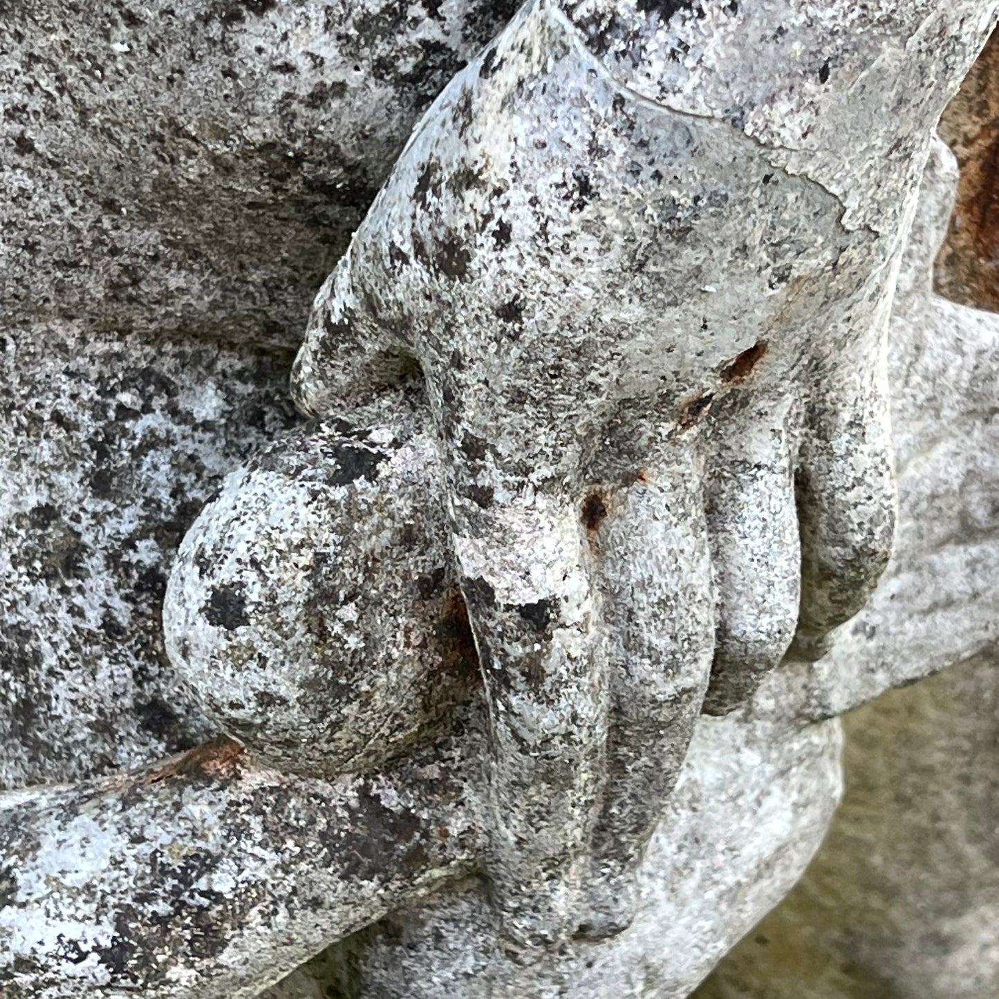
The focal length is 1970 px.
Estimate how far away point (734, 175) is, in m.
0.325
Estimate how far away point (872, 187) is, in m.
0.337
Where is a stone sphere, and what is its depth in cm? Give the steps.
Location: (325, 601)
Edge pixels: (305, 772), (343, 422)
Size in the image = √((343 - 305)² + (772 - 422)²) = 352 px
True size ≈ 6.8 cm
Depth = focal length · true size / size in the image = 1970 · 6.8 / 352 = 38.1 cm
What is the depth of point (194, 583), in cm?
37.8
